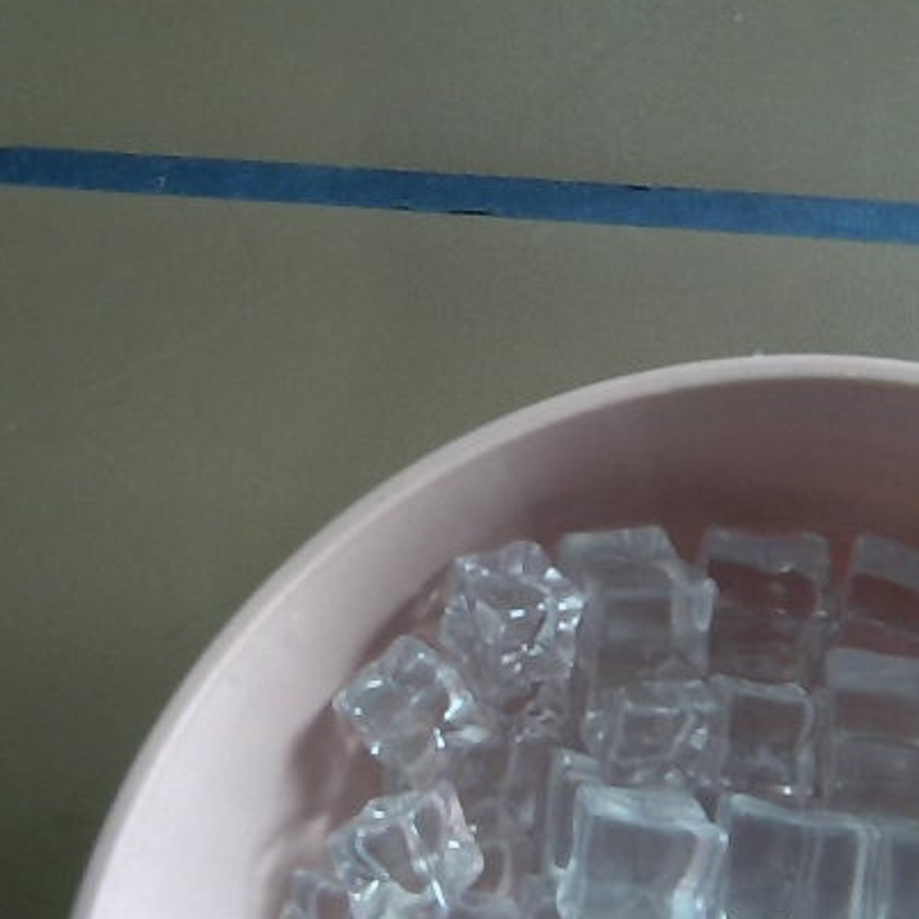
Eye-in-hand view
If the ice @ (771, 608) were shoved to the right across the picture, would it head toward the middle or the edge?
the edge
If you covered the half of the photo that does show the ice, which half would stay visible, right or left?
left
